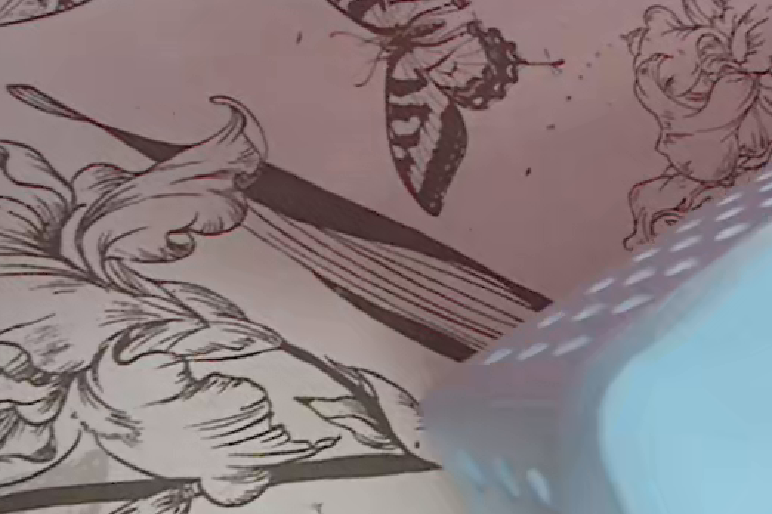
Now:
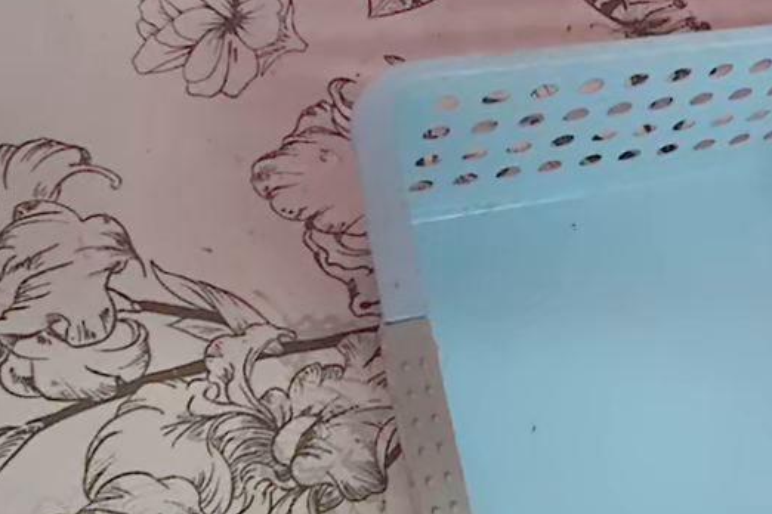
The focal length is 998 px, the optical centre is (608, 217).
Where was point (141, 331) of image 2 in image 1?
out of view
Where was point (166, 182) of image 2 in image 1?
out of view
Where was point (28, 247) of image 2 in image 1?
out of view
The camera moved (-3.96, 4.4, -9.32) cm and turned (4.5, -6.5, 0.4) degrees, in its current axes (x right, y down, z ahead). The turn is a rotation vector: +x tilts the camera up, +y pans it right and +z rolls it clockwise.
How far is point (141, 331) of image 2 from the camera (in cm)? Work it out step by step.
In image 1: out of view, so can't triangulate
Depth by eye ≈ 29.6 cm
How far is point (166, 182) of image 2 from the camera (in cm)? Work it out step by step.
In image 1: out of view, so can't triangulate
Depth by eye ≈ 31.5 cm
